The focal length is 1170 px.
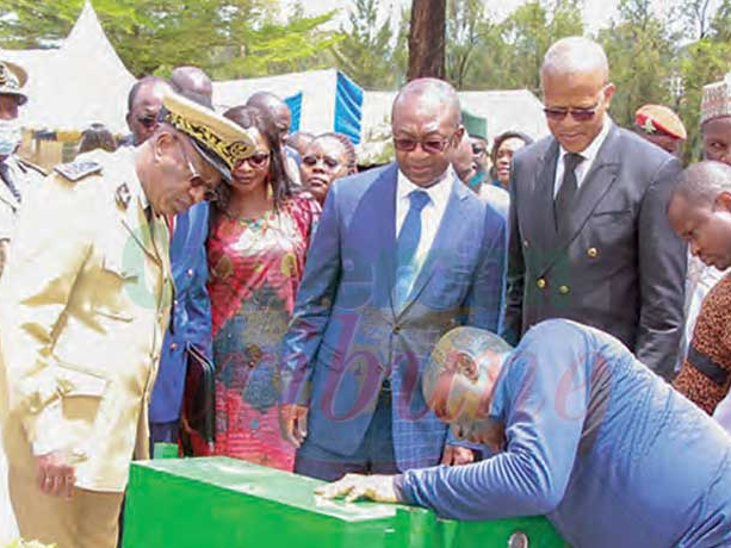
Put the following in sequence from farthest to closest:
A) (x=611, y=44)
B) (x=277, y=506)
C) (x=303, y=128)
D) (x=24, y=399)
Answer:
(x=611, y=44) > (x=303, y=128) > (x=24, y=399) > (x=277, y=506)

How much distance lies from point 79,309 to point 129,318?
15 centimetres

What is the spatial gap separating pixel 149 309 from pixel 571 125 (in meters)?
1.48

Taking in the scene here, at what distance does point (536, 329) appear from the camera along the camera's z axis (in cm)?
274

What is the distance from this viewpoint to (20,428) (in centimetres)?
349

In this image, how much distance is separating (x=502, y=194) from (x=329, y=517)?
3551 mm

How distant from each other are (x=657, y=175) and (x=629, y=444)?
1282 millimetres

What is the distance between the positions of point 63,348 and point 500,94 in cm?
2110

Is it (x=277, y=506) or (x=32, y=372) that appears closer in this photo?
(x=277, y=506)

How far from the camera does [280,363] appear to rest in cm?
450

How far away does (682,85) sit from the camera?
118ft

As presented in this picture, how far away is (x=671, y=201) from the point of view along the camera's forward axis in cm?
326

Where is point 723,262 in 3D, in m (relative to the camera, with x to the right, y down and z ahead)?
(1.00, -0.03, 3.26)

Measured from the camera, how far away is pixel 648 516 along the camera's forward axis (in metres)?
2.70

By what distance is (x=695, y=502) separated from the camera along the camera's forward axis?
8.87 ft

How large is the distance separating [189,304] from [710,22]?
124ft

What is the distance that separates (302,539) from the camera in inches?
98.7

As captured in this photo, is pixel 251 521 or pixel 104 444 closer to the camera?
pixel 251 521

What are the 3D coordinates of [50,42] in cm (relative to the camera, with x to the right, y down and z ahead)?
(-907, -668, 3367)

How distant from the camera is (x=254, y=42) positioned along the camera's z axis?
3340cm

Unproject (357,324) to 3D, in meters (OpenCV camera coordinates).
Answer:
(-0.03, 0.17, 3.96)

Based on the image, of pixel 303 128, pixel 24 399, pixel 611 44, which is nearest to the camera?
pixel 24 399
